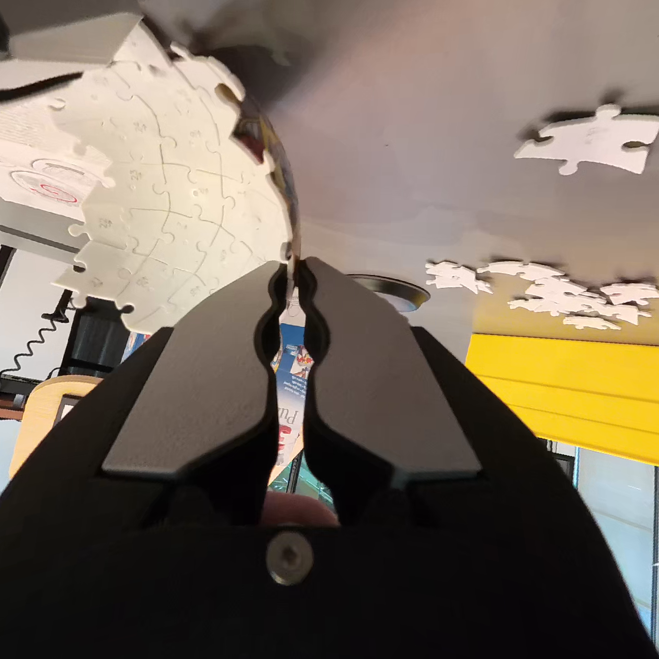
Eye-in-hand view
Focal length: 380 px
- which farther the spot at pixel (420, 50) vs the spot at pixel (96, 408): The spot at pixel (420, 50).
- true distance the spot at pixel (372, 349) to the spot at pixel (586, 406): 15.0 in.
- the spot at pixel (576, 77) observed depth: 4.2 in.
- shallower of the spot at pixel (273, 86) and the spot at pixel (372, 349): The spot at pixel (372, 349).
